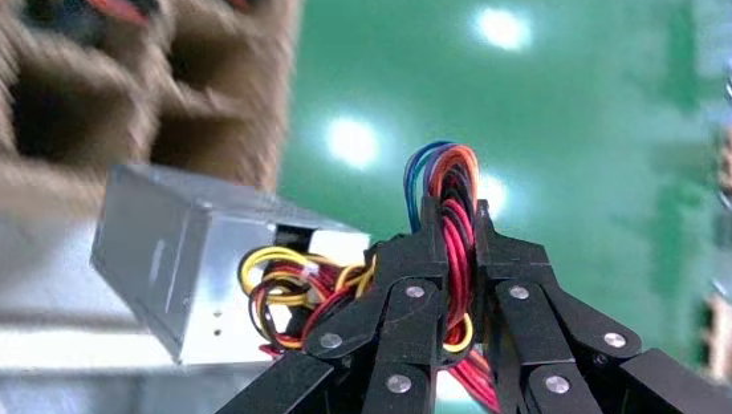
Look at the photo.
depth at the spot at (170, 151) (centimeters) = 54
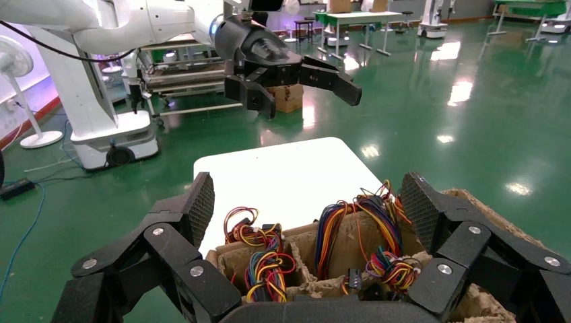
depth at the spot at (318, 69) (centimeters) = 34
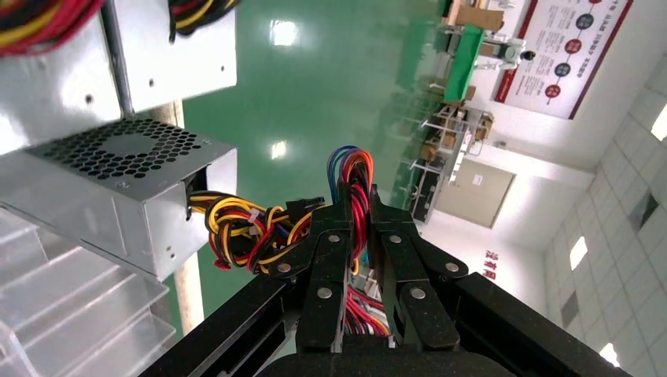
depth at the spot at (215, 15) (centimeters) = 23
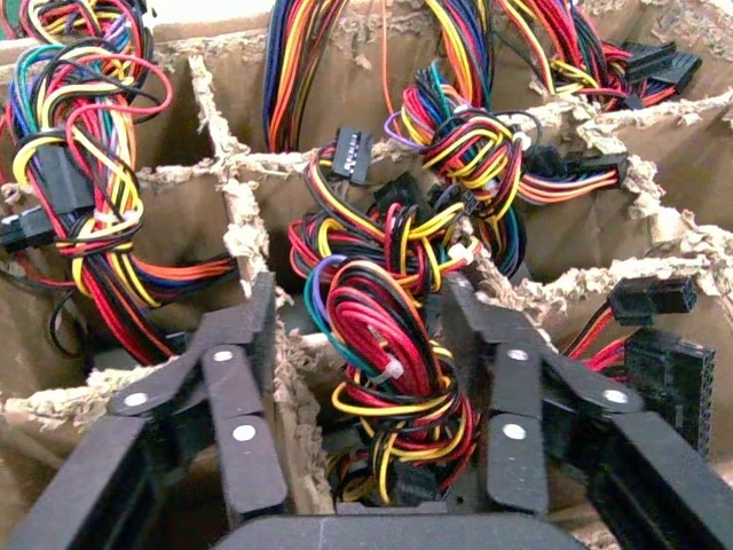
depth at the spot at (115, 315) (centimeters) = 18
